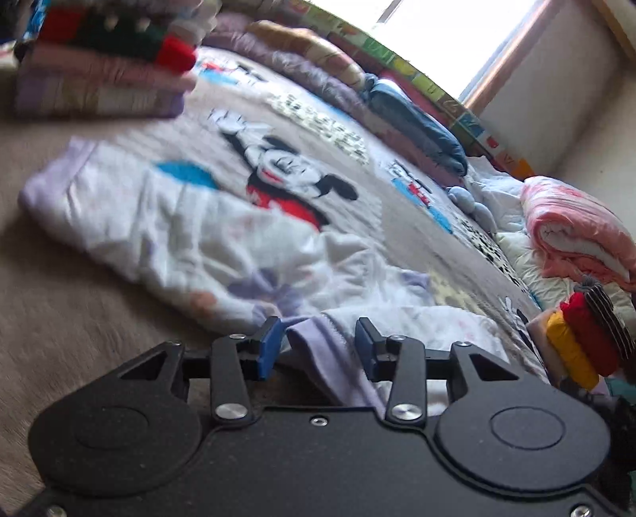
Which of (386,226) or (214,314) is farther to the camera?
(386,226)

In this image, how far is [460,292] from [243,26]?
138.7 centimetres

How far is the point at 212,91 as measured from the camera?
0.431 m

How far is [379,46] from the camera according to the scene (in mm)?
1238

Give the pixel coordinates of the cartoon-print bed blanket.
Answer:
(301, 131)

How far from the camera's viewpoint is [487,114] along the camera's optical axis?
1.399 meters

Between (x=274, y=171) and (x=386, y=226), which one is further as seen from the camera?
(x=386, y=226)

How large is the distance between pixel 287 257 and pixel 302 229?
0.122 feet

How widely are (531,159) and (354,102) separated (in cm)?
131.7

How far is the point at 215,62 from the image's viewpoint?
0.628 m

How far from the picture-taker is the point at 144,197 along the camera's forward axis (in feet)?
0.502

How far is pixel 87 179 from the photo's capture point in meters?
0.130

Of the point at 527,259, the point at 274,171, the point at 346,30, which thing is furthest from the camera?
the point at 346,30

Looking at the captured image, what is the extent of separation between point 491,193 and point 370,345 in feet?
4.358

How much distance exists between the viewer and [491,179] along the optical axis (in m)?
1.272

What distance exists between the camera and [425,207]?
0.632 metres

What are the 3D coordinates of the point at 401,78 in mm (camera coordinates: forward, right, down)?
(1326, 434, -948)

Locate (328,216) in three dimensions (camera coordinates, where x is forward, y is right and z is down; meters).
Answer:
(0.312, 0.010, -0.044)

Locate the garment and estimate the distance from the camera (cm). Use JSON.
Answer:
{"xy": [334, 358], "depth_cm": 13.8}

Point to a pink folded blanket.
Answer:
(576, 230)
